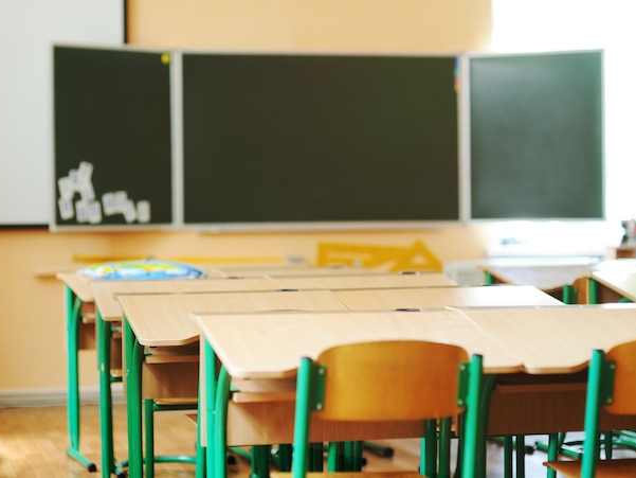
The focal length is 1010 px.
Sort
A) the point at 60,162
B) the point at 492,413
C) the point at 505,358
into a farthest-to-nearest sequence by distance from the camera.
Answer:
the point at 60,162, the point at 492,413, the point at 505,358

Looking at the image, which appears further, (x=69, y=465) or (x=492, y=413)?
(x=69, y=465)

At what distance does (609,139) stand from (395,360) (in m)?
4.65

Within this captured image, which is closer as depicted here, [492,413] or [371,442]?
[492,413]

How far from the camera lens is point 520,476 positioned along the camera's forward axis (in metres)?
3.26

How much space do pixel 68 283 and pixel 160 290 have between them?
28.3 inches

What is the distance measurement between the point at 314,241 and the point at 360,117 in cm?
79

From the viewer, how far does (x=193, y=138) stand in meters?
5.55

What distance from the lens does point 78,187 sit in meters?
5.35

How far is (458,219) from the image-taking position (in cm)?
587

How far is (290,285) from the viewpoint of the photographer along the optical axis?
3866 mm

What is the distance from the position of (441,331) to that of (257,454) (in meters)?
1.32

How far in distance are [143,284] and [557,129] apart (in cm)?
296

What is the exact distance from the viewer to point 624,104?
20.7ft

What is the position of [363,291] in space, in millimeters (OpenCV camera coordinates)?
(159, 185, 3529)

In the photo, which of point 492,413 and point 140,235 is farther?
point 140,235

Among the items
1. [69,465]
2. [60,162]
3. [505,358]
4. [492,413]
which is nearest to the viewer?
[505,358]

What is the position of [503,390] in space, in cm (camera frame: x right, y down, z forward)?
(46, 37, 248)

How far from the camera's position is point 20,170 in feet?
18.1

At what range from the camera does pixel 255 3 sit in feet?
19.3

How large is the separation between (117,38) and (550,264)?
2.69 metres

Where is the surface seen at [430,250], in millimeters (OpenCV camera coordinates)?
(680, 71, 6114)

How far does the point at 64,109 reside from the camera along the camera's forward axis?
5291 millimetres
